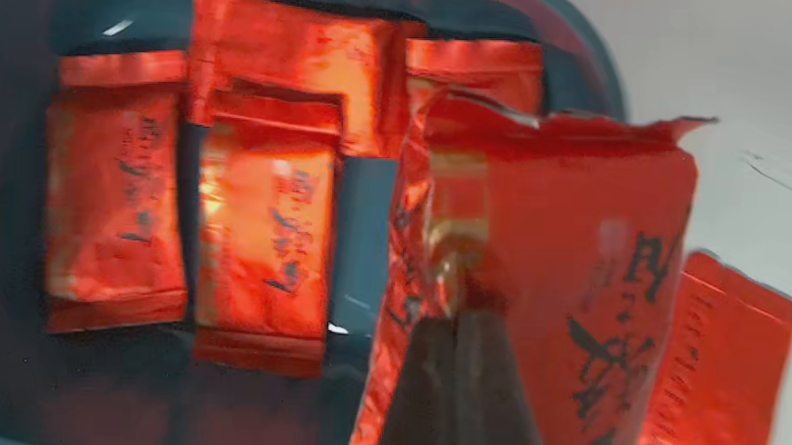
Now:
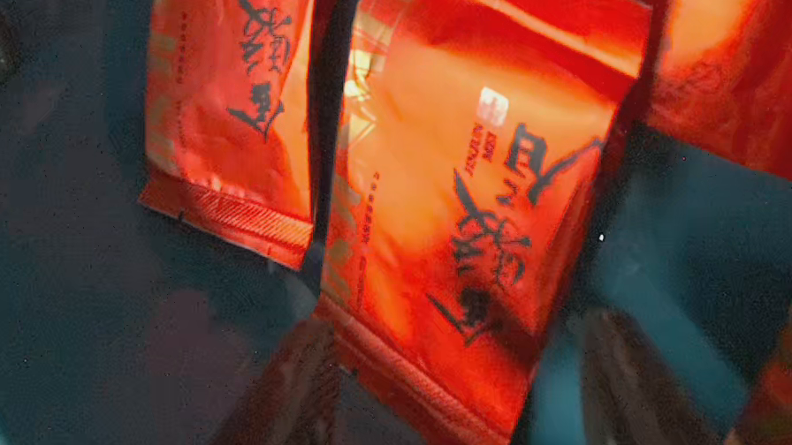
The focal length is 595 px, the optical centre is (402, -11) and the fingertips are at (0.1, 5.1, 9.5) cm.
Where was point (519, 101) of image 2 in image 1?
[292, 160]
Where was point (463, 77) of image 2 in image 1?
[265, 159]
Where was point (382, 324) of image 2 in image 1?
[241, 318]
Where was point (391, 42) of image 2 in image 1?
[225, 156]
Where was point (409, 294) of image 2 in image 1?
[255, 288]
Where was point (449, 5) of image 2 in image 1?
[251, 130]
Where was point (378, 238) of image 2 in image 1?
[233, 264]
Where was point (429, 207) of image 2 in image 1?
[259, 230]
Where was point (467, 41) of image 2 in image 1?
[263, 143]
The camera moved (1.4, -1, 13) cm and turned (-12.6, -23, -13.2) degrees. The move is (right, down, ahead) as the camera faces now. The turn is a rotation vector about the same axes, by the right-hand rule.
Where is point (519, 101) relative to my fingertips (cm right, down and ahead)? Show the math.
Match in image 1: (292, 160)
Lens distortion: small, but non-square pixels can throw off triangulation
Estimated depth ≈ 10.0 cm
Right of the camera = (x - centre x) × depth / focal length = (519 - 402) × 10.0 / 595 = 2.0 cm
Down from the camera = (y - centre y) × depth / focal length = (101 - (-11)) × 10.0 / 595 = 1.9 cm
From the fingertips = (right, down, depth) - fingertips = (2.0, 1.9, 10.0) - (0.1, 5.1, 9.5) = (1.9, -3.2, 0.5) cm
Between the fingers? no
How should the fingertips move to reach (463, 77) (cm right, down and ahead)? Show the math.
Match in image 1: (265, 159)
Lens distortion: small, but non-square pixels can throw off triangulation
Estimated depth ≈ 10.5 cm
Right of the camera ≈ 1.1 cm
Down from the camera ≈ 1.4 cm
From the fingertips = (right, down, depth) - fingertips = (1.1, 1.4, 10.5) - (0.1, 5.1, 9.5) = (1.0, -3.7, 1.0) cm
Between the fingers? no
